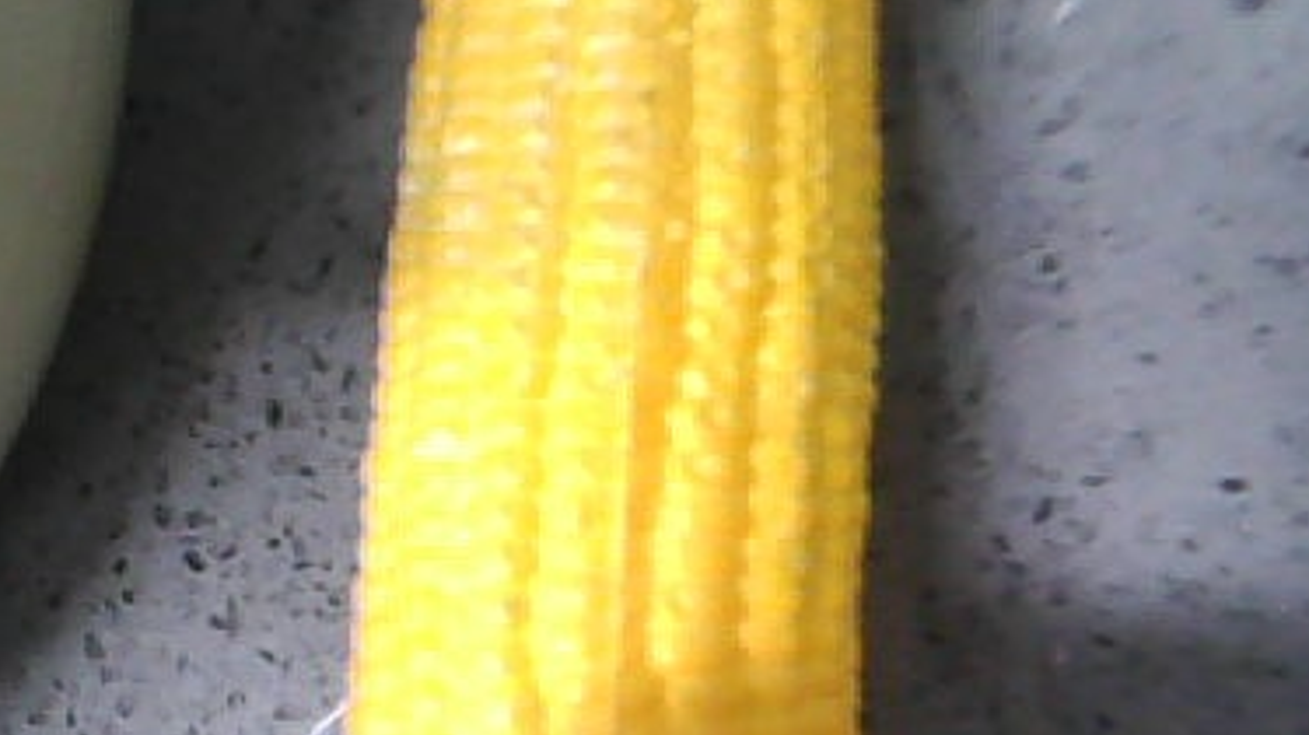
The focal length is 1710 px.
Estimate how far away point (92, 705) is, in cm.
19.9
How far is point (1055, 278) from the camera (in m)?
0.185
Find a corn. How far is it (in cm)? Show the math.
Position in the image: (617, 498)
Edges: (385, 319), (871, 341)
Size in the image = sqrt((871 - 385)^2 + (341 - 319)^2) = 486 px
True size: about 4.5 cm
Distance = focal length * true size / size in the image = 1710 * 4.5 / 486 = 15.8 cm
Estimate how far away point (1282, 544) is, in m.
0.176
